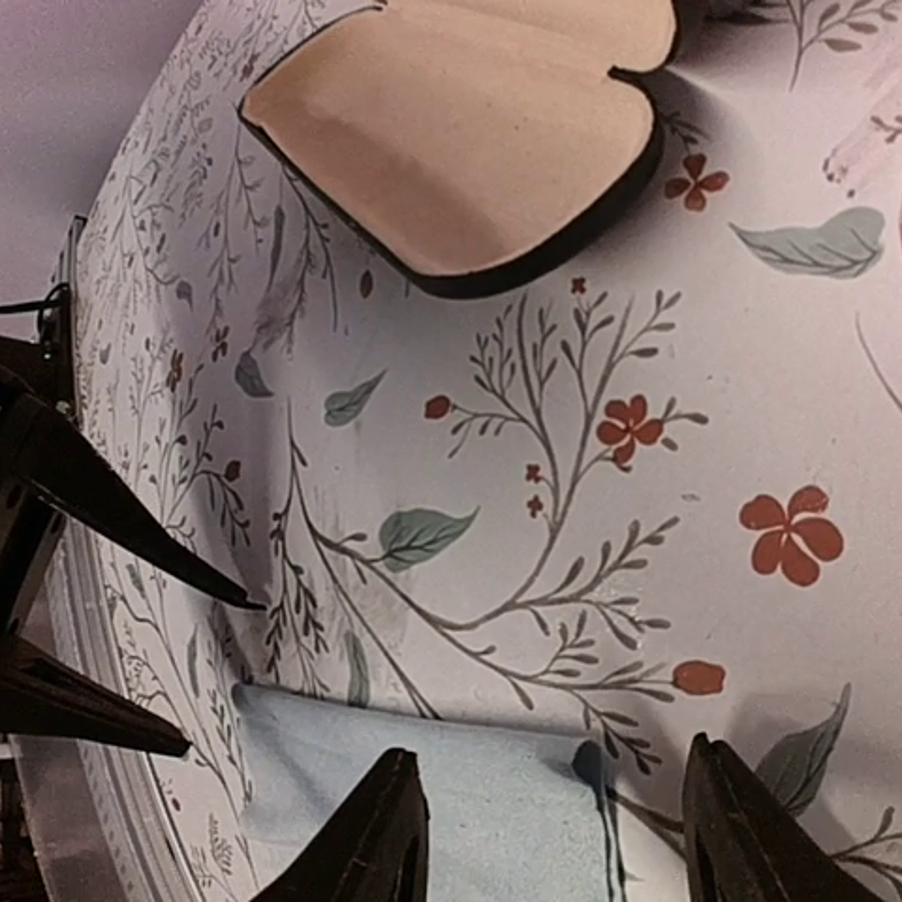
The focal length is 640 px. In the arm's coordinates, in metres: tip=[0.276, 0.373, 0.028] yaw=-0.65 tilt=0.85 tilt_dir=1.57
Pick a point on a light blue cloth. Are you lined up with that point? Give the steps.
Light blue cloth: pixel (519, 831)
Spot straight below the gripper: (617, 746)
Gap right in the image ≈ -0.024 m
Gap up in the image ≈ -0.023 m
Image right, in the arm's axes = (cos(yaw), sin(yaw)) = (cos(-0.65), sin(-0.65)) = (0.796, -0.605)
Image up, in the arm's axes = (-sin(yaw), cos(yaw)) = (0.605, 0.796)
Move = gap right * image right + gap up * image up = -0.024 * (0.796, -0.605) + (-0.023) * (0.605, 0.796) = (-0.033, -0.004) m
New position = tip + move = (0.276, 0.373) + (-0.033, -0.004) = (0.243, 0.369) m
Length of the move = sqrt((-0.033)^2 + (-0.004)^2) = 0.033 m
Lined up (within 0.02 m)? 0.033 >= 0.02, so no
